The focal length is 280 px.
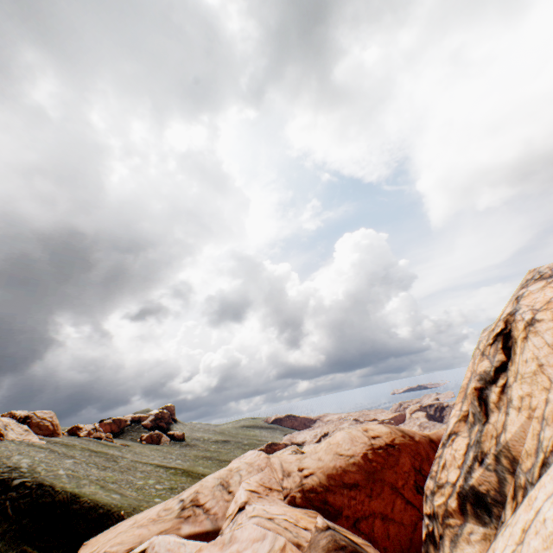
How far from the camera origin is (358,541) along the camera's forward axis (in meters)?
10.6

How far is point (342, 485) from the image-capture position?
16047 mm

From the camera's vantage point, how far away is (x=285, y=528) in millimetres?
12680

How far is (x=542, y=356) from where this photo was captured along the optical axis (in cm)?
874

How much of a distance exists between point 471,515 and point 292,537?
23.8ft

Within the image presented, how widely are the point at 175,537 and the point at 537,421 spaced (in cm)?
1501

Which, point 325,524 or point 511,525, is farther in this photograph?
point 325,524

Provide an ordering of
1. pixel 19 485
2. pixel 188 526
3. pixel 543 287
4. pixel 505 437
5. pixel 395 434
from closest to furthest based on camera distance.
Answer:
pixel 505 437, pixel 543 287, pixel 188 526, pixel 395 434, pixel 19 485

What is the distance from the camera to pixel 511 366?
9.98 metres

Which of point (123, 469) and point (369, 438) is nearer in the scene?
point (369, 438)

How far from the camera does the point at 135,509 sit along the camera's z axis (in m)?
26.7

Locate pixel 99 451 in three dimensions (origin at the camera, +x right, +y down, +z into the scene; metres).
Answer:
(-36.91, 36.54, 57.75)

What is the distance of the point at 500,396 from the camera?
10.2m

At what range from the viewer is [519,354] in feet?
31.9

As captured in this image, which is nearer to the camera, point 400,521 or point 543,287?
point 543,287

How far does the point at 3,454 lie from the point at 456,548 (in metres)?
42.1

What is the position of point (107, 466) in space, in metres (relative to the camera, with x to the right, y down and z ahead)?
(-31.02, 34.83, 50.78)

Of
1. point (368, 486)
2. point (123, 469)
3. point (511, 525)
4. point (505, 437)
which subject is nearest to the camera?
point (511, 525)

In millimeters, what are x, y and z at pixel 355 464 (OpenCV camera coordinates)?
(4812, 11438, 16828)

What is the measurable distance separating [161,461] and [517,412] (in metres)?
73.8

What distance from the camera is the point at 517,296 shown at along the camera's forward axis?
11.2 meters

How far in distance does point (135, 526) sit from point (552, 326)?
74.0 feet

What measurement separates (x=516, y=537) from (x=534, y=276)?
8.97 metres
